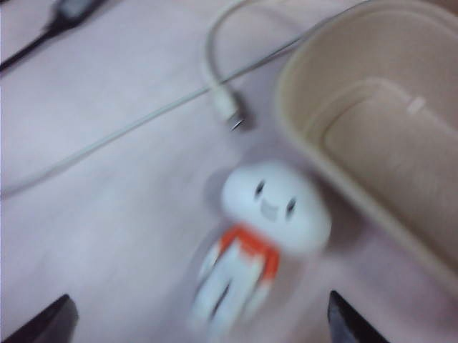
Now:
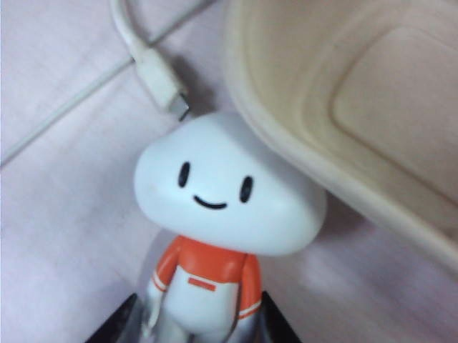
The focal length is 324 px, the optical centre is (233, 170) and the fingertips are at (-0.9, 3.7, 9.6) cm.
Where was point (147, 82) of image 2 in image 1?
[216, 105]
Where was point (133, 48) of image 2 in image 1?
[211, 83]
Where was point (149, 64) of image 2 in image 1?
[220, 94]
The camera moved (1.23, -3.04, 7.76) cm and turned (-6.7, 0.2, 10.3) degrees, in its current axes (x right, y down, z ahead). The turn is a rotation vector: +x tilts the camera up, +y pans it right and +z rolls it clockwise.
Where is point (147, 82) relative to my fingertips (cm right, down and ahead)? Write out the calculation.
In image 1: (216, 105)
Lens distortion: small
Without the rotation = (216, 105) rotated by (6.7, -0.2, -10.3) degrees = (199, 69)
Parallax in x = 199 - 147 = 52 px
Pixels from centre = 199 - 233 = -34 px
Depth = (focal length * move right - pixels from centre * move ahead) / parallax = (324 * 1.23 - (-34) * 7.76) / 52 = (398.52 - (-263.84)) / 52 = 662.36 / 52 = 12.7 cm
Right of the camera = (x - centre x) * depth / focal length = (147 - 233) * 12.7 / 324 = -3.4 cm
Down from the camera = (y - centre y) * depth / focal length = (82 - 170) * 12.7 / 324 = -3.4 cm
Offset = (right, down, depth) - fingertips = (-3.4, -3.4, 12.7) - (-0.9, 3.7, 9.6) = (-2.5, -7.1, 3.1) cm
Between the fingers? no
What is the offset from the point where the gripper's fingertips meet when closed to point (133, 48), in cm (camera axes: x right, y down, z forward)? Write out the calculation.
In image 1: (211, 83)
Lens distortion: small
Without the rotation = (211, 83) rotated by (6.7, -0.2, -10.3) degrees = (190, 47)
Parallax in x = 190 - 133 = 57 px
Pixels from centre = 190 - 233 = -43 px
Depth = (focal length * move right - pixels from centre * move ahead) / parallax = (324 * 1.23 - (-43) * 7.76) / 57 = (398.52 - (-333.68)) / 57 = 732.2 / 57 = 12.8 cm
Right of the camera = (x - centre x) * depth / focal length = (133 - 233) * 12.8 / 324 = -4.0 cm
Down from the camera = (y - centre y) * depth / focal length = (48 - 170) * 12.8 / 324 = -4.8 cm
Offset = (right, down, depth) - fingertips = (-4.0, -4.8, 12.8) - (-0.9, 3.7, 9.6) = (-3.1, -8.5, 3.2) cm
Between the fingers? no
